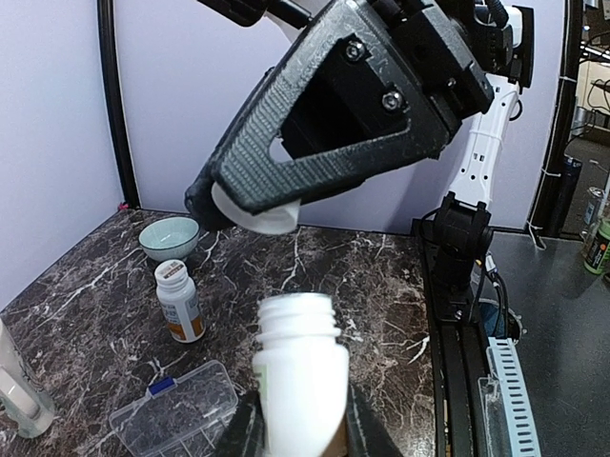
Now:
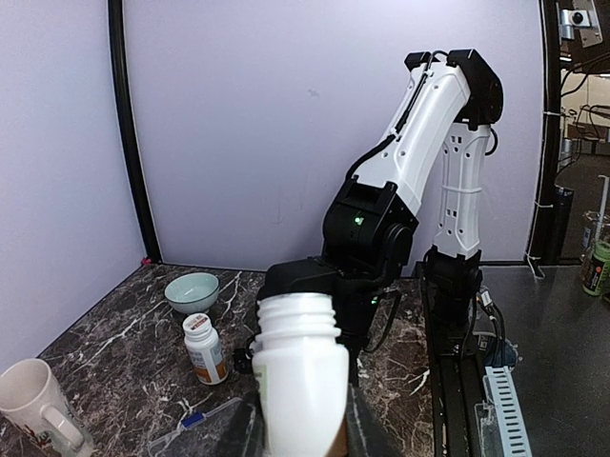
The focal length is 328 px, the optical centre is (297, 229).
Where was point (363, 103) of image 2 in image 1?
hidden
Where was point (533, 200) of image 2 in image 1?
[540, 167]
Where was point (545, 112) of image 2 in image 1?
[561, 77]
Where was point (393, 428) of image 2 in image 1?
[390, 401]
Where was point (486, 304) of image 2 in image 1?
[489, 269]
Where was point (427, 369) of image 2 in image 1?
[427, 336]
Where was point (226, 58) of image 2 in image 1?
out of view
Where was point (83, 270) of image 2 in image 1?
[54, 215]
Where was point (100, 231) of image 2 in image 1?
[74, 173]
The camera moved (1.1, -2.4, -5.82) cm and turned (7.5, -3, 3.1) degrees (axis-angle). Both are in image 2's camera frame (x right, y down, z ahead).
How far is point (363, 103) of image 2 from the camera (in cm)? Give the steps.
Match in image 1: hidden, so can't triangulate
Depth ≈ 63.2 cm
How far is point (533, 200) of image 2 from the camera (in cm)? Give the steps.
Match in image 1: (540, 167)
Lens distortion: too large to triangulate
Depth ≈ 60.8 cm
